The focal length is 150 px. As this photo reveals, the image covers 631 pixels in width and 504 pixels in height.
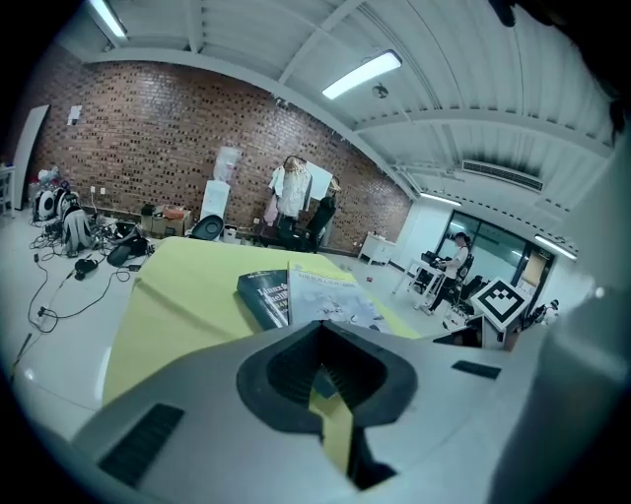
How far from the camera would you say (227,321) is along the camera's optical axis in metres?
0.201

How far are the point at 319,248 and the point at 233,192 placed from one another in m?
2.114

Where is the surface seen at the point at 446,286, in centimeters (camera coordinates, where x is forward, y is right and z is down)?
(206.3, 222.6, 62.6)

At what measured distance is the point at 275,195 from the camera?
2002 millimetres

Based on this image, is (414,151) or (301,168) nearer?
(301,168)

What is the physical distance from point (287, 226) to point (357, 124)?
8.693 ft

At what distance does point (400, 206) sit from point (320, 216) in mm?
3723

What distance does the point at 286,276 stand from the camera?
0.320 meters

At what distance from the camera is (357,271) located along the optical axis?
3087 millimetres

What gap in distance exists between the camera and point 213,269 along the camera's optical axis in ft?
0.982

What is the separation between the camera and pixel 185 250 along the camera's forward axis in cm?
31.0

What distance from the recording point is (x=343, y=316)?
240 mm

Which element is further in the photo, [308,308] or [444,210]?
[444,210]

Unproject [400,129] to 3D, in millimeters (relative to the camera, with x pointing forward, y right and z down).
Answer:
(2088, 1550, -2269)

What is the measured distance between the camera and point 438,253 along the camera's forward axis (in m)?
4.109

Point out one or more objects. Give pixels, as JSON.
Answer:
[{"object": "person", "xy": [458, 261]}]

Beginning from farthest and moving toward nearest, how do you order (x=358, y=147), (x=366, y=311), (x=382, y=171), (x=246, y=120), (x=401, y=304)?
1. (x=382, y=171)
2. (x=358, y=147)
3. (x=401, y=304)
4. (x=246, y=120)
5. (x=366, y=311)

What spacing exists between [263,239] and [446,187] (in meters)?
5.027
